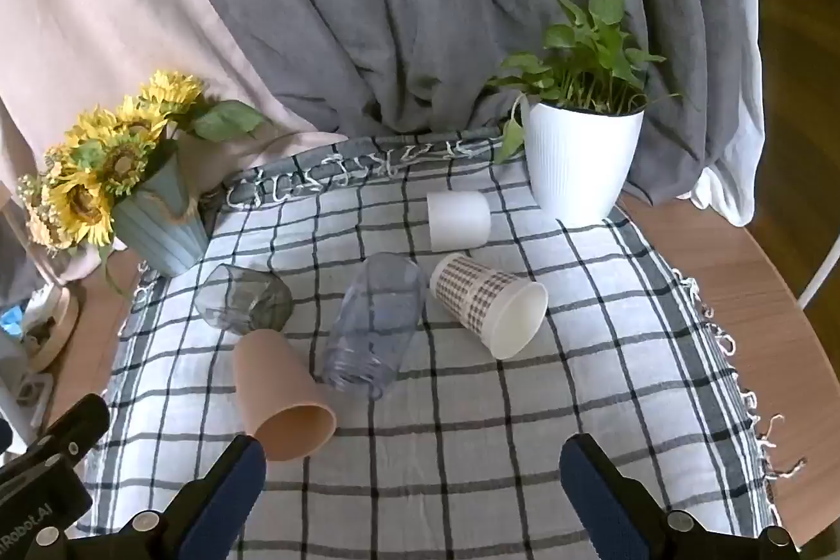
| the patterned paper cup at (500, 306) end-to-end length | 107 mm |
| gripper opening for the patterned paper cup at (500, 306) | 60 mm |
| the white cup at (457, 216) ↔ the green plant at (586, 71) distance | 218 mm |
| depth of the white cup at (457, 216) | 398 mm |
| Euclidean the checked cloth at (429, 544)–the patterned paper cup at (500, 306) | 193 mm |
